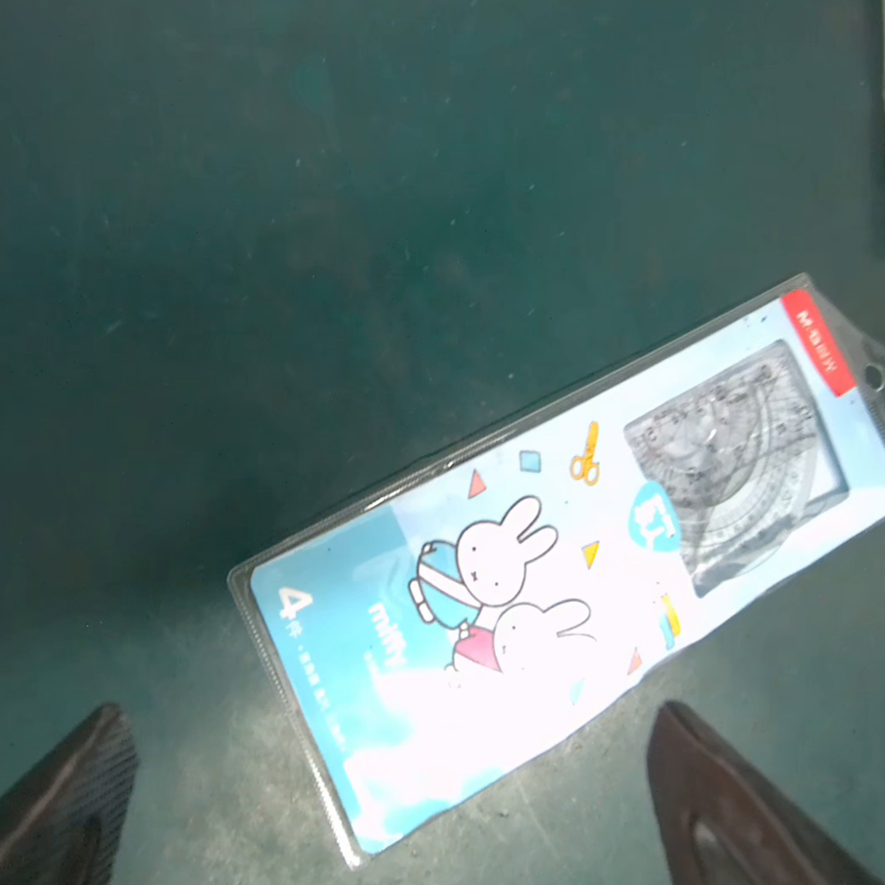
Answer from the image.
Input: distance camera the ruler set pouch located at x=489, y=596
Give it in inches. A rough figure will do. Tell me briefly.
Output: Maybe 7 inches.
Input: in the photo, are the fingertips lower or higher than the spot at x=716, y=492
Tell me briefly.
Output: The fingertips are lower in the photo.
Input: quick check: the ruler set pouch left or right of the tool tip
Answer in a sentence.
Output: I'm going with right.
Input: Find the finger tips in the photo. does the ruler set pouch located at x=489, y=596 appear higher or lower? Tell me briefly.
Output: The ruler set pouch located at x=489, y=596 is higher in the photo.
